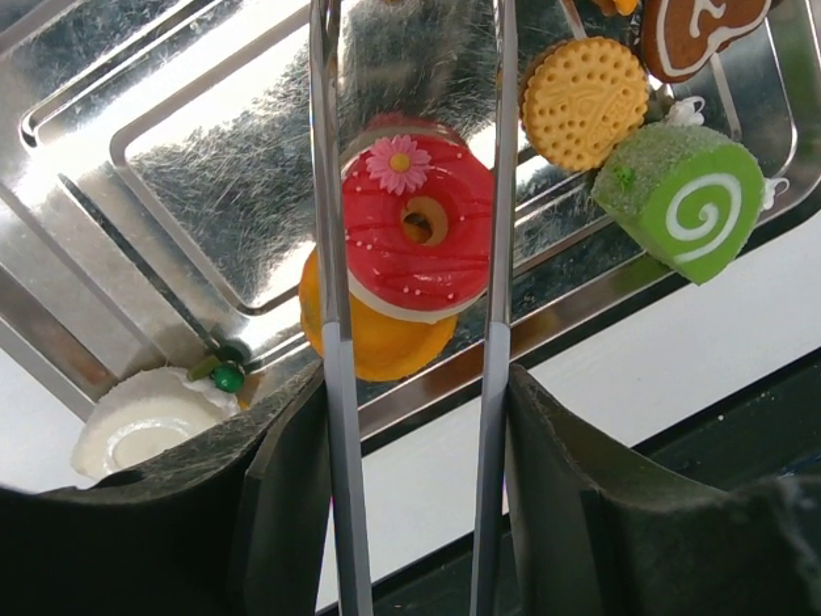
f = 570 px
Query: Relative to the green roll at column 677, row 189, is the gripper on the left side? (Y/N)
Result: Y
Query: Considering only straight-line distance, is the red donut at column 419, row 184 more than 0.1 metres from the gripper's fingertips? (Y/N)
Result: N
Query: Measured from the orange sweet at column 396, row 344, is the red donut at column 419, row 184 up or down in the camera frame?
Result: up
Query: To put the tray at column 95, row 176 where the green roll at column 677, row 189 is, should it go right or left in the photo?
Result: right
Query: Which side of the image would the orange sweet at column 396, row 344 move toward on its way to the green roll at column 677, row 189, the left or the right?
Result: right
Query: Which way in the image, up or down, should the robot move the orange sweet at column 396, row 344 to put it at the green roll at column 677, row 189?
Result: up
Query: To reach the tray at column 95, row 176 in this image, which way should the orange sweet at column 396, row 344 go vertically?
Result: up
